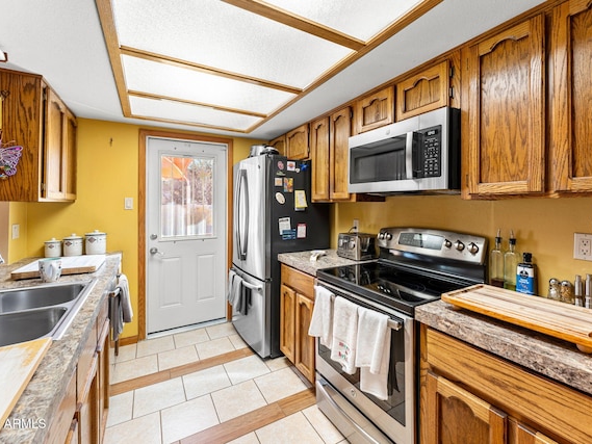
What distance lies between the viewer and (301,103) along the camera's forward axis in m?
2.14

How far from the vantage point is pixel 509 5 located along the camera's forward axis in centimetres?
109

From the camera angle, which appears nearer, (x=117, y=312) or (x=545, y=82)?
(x=545, y=82)

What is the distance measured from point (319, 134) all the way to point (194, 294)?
2075mm

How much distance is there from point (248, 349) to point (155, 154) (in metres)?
2.07

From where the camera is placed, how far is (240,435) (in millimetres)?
1678

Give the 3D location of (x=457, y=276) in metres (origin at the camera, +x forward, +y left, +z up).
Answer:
(1.66, -0.93, -0.31)

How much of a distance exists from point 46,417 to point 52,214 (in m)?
2.48

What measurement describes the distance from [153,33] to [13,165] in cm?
110

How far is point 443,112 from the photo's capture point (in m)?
1.38

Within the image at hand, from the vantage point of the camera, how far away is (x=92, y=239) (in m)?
2.50

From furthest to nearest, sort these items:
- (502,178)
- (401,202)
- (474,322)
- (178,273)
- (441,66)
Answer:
(178,273), (401,202), (441,66), (502,178), (474,322)

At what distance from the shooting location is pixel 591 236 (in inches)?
46.9

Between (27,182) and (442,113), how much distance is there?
2.28m

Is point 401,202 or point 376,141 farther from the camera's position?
point 401,202

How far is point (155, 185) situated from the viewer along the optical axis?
2927 mm

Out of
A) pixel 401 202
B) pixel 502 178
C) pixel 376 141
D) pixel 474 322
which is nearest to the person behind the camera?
pixel 474 322

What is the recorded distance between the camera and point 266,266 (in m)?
2.41

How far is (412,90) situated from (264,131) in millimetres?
1681

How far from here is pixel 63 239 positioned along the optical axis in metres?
2.42

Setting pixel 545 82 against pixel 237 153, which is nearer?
pixel 545 82

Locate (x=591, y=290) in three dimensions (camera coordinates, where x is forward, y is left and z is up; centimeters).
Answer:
(117, -122, -28)

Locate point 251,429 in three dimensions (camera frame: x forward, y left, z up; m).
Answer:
(1.72, 0.26, -1.22)
